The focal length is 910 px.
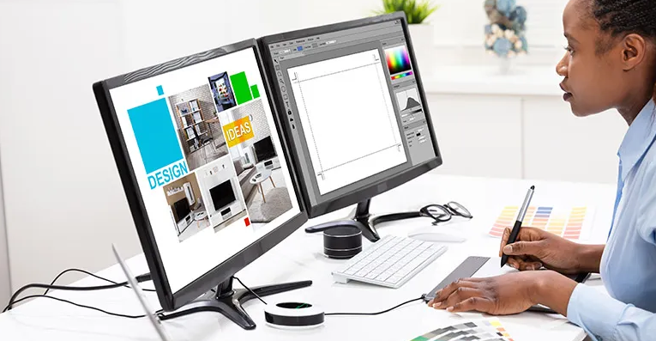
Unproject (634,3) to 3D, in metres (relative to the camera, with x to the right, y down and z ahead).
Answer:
(0.45, -0.25, 1.33)

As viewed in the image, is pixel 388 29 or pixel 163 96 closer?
pixel 163 96

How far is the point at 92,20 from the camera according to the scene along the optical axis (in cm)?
255

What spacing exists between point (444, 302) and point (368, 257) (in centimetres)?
28

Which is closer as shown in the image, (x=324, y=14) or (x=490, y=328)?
(x=490, y=328)

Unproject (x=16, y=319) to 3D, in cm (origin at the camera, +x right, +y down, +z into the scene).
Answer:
(-53, 25, 159)

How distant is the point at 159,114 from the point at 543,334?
0.68m

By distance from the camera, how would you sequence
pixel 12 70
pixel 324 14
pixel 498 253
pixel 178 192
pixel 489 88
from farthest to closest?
pixel 324 14
pixel 489 88
pixel 12 70
pixel 498 253
pixel 178 192

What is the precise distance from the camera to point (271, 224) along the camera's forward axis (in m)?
1.64

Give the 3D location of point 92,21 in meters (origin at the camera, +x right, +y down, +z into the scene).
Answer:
(-0.65, -0.41, 2.55)

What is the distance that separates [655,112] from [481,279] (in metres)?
0.39

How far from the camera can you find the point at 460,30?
376 cm

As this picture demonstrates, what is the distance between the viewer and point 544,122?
3259mm

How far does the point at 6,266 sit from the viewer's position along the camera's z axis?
2.78m

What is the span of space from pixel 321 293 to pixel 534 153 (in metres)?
1.85

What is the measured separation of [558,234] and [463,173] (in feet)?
4.88

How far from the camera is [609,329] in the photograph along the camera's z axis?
1.31 metres

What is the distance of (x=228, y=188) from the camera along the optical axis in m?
1.52

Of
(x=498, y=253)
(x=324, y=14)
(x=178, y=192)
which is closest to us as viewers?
(x=178, y=192)

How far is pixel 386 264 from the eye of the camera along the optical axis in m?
1.74

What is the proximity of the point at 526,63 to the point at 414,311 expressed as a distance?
2.33 m

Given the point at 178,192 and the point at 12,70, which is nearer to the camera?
the point at 178,192

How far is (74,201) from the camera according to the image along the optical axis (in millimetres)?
2677
